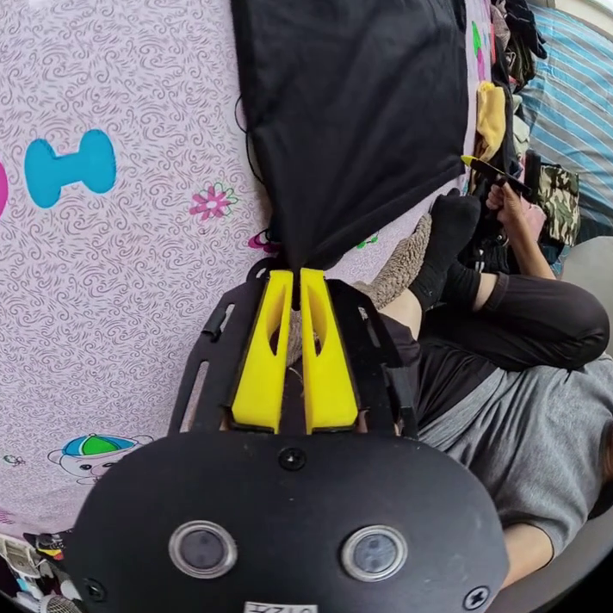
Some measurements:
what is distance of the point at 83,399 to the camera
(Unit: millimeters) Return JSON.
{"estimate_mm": 140}

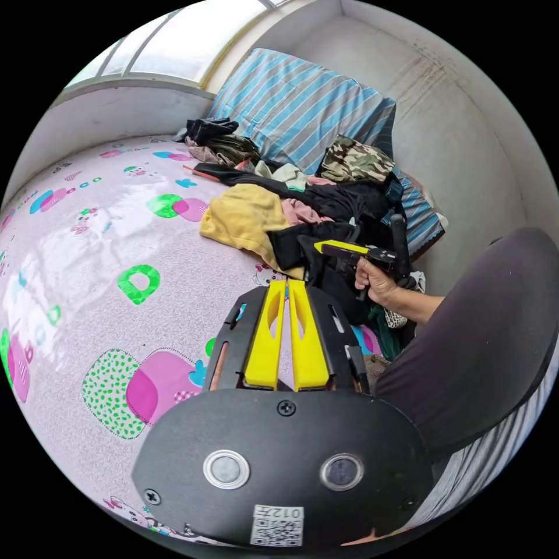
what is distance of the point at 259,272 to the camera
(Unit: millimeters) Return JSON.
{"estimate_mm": 470}

